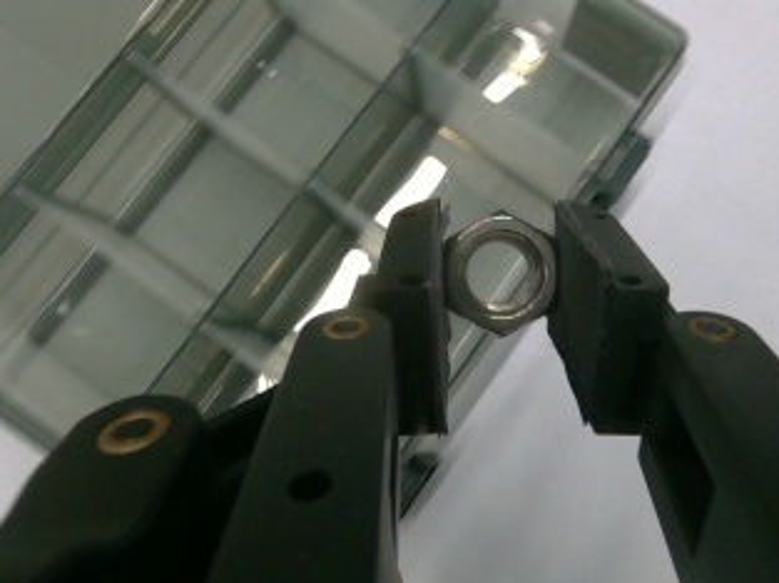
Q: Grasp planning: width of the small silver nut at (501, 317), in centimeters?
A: 2.1 centimeters
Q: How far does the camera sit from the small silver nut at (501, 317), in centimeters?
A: 9.8 centimeters
